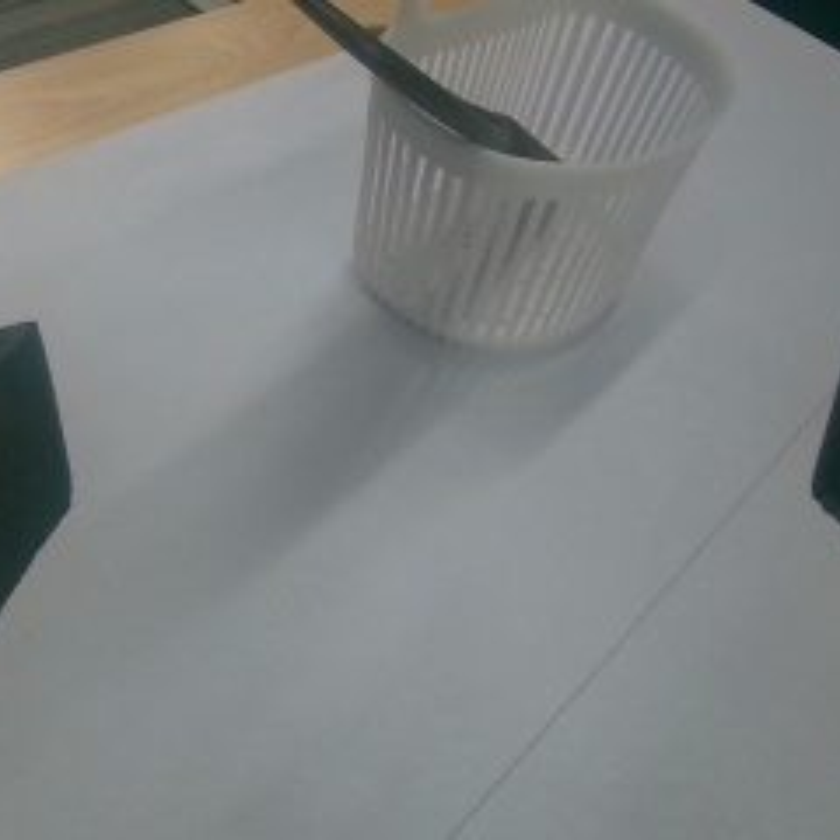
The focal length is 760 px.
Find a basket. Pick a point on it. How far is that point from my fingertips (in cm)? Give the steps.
Where the fingertips would meet: pixel (425, 387), depth ≈ 10.8 cm
Basket: pixel (502, 236), depth ≈ 24.2 cm
Forward = object depth - fingertip depth = 24.2 - 10.8 = 13.4 cm
Right of the fingertips ≈ 3.0 cm
Down from the fingertips ≈ -5.4 cm
Total distance = √(forward² + right² + down²) = √(13.4² + 3.0² + (-5.4)²) = 14.8 cm
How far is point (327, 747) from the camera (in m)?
0.21
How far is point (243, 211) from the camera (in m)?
0.33
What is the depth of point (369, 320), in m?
0.30
